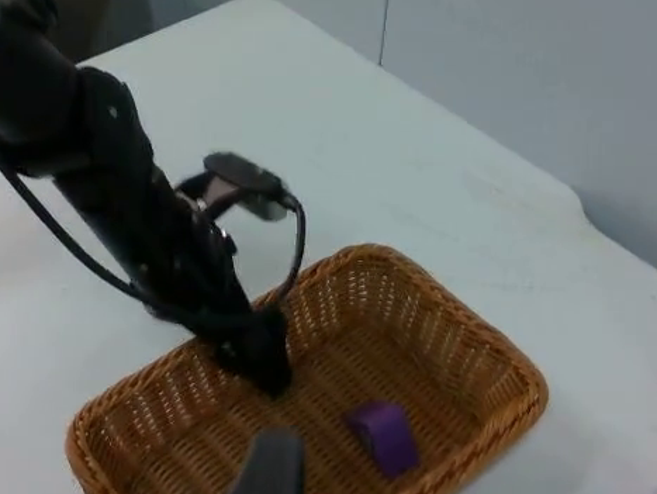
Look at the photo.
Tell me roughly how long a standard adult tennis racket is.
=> A standard adult tennis racket is about 69 centimetres (27 inches) long.
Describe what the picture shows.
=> A black robot arm reaches into a brown wicker basket holding a purple object, on a white surface.
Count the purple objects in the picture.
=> One purple object
Which lies at a shorter distance from the camera: the surface at column 73, row 483 or the surface at column 619, row 279? Reply in plain English.
=> From the camera's viewpoint, the closer of the surface at column 73, row 483 and the surface at column 619, row 279 is the surface at column 73, row 483.
Quick one: depth of the block at column 381, row 435? Reply in plain English.
=> The image puts the block at column 381, row 435 at a depth of 602 millimeters.
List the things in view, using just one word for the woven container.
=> Basket
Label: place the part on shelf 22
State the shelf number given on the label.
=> Shelf 22
